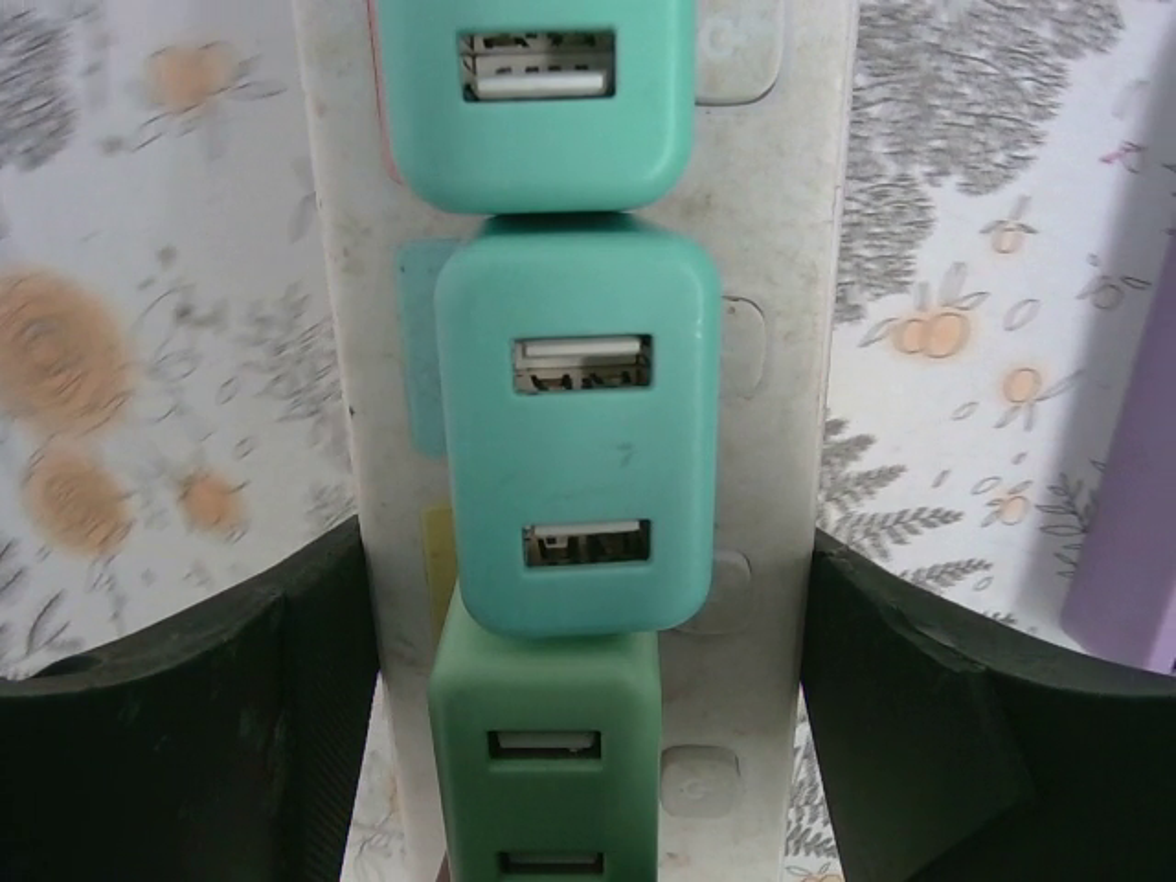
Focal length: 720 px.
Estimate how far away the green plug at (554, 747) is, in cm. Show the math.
Real size ≈ 2.5 cm
Edge pixels: (436, 747), (658, 747)
Apparent size = 658 − 436 = 222 px
Distance = focal length × real size ÷ apparent size = 720 × 2.5 ÷ 222 = 8.1 cm
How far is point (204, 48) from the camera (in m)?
0.16
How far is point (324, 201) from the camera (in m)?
0.10
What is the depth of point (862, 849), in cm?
10.3
